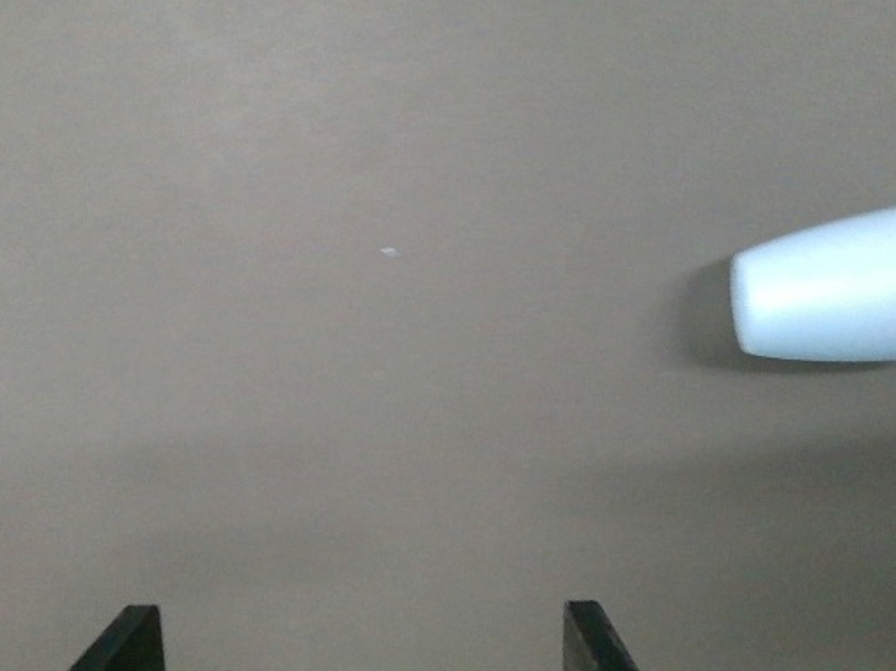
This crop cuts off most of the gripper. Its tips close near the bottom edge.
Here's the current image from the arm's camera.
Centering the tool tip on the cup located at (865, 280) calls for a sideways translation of 21.9 cm to the right.
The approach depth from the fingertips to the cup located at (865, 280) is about 15.8 cm.
